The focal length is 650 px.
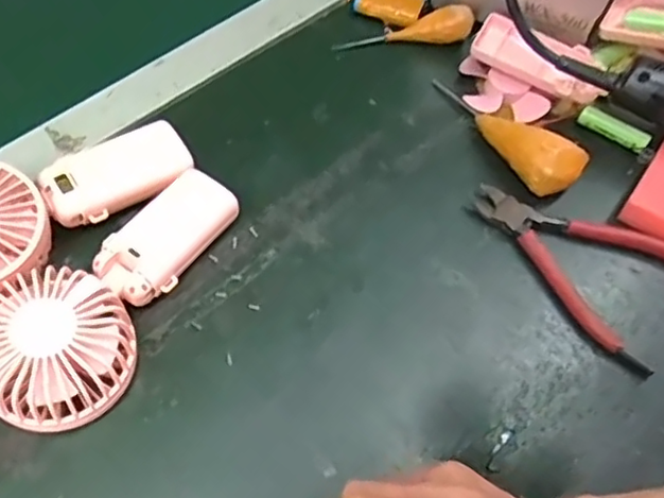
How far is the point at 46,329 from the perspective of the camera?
329 millimetres

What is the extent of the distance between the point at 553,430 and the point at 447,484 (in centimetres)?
13.0

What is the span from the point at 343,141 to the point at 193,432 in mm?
231

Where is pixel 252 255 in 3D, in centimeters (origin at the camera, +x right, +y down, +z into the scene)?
(-5.2, 0.4, 41.8)

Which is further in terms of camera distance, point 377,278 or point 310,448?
point 377,278

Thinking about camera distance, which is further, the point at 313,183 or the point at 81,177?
the point at 313,183

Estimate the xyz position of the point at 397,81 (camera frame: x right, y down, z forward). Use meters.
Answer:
(0.048, -0.126, 0.503)

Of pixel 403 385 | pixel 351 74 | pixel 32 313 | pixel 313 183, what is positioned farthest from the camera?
pixel 351 74

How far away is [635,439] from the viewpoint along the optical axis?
381 mm

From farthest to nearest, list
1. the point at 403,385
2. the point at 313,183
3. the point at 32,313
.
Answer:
the point at 313,183, the point at 403,385, the point at 32,313

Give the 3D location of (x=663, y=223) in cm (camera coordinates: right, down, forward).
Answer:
(21.2, -1.6, 44.2)

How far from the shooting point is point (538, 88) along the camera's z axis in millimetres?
486

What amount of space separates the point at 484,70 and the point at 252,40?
0.585 ft

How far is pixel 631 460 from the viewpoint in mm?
374

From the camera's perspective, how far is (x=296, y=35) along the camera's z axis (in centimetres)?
51.1

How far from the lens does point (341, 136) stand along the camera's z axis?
0.478 metres

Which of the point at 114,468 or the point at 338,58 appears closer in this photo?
the point at 114,468

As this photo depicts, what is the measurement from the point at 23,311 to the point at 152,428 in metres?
0.098

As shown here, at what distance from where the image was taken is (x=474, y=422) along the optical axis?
37.8 centimetres

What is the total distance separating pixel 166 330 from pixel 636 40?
38.2cm

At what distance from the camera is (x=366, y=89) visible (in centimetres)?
49.6

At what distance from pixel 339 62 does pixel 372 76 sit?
28 millimetres

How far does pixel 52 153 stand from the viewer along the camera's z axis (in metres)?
0.443
